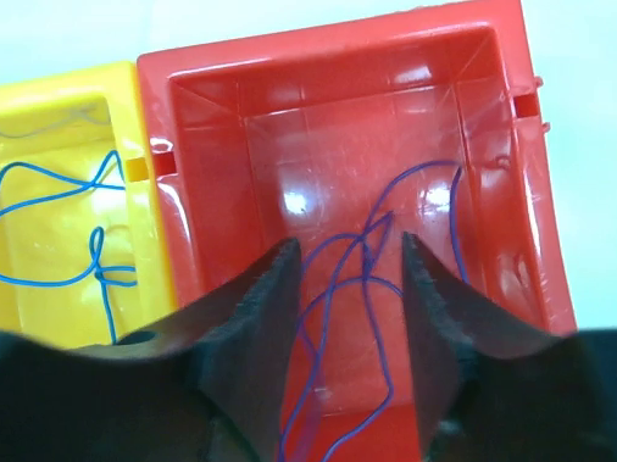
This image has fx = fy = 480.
Query: what sideways move puts the gripper in line with the yellow bin at (60,124)?
A) left by 10.8 cm
B) right by 10.8 cm
Result: A) left by 10.8 cm
Query: Still short of the yellow bin at (60,124) after the jaws advance 3 cm straight ahead?
A) No
B) Yes
Result: B) Yes
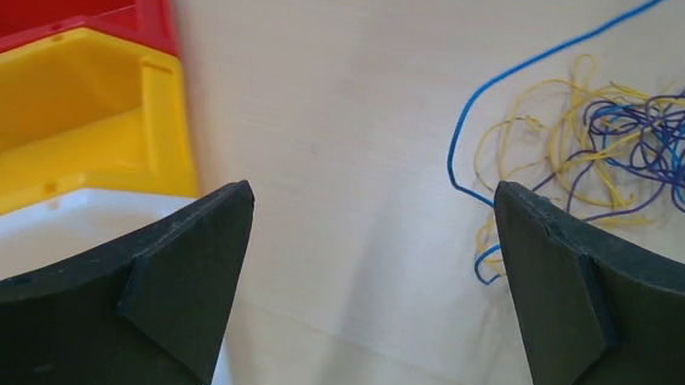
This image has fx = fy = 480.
Query: what sideways move puts the gripper in line with the yellow bin at (92,102)?
A) right by 21.0 cm
B) left by 21.0 cm
Result: B) left by 21.0 cm
Query: Still short of the yellow bin at (92,102) after the jaws advance 12 cm straight ahead?
A) No
B) Yes
Result: B) Yes
